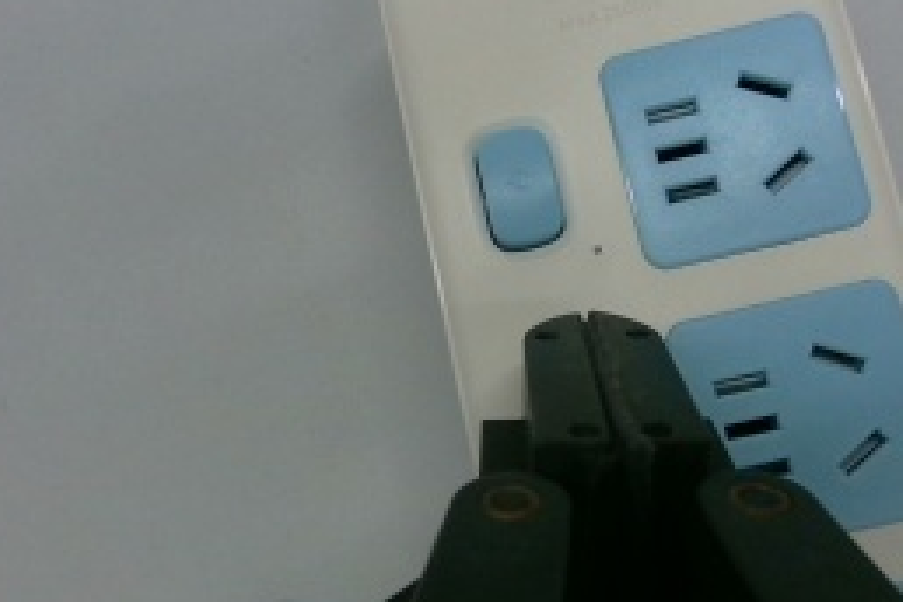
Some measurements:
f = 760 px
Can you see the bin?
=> no
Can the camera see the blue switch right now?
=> yes
